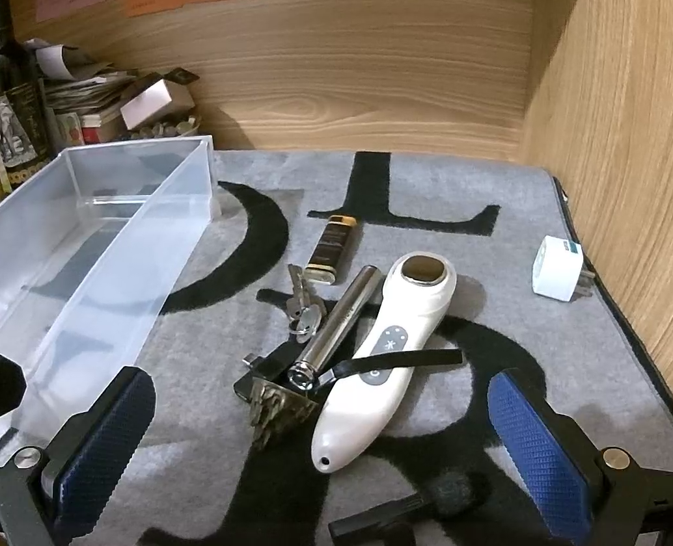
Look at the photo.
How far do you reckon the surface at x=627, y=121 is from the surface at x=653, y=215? Straight line: 7.6 centimetres.
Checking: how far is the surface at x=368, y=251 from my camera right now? Approximately 31.6 centimetres.
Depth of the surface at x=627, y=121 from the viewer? Close to 22.1 centimetres.
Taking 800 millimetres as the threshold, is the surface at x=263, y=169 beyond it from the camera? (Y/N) N
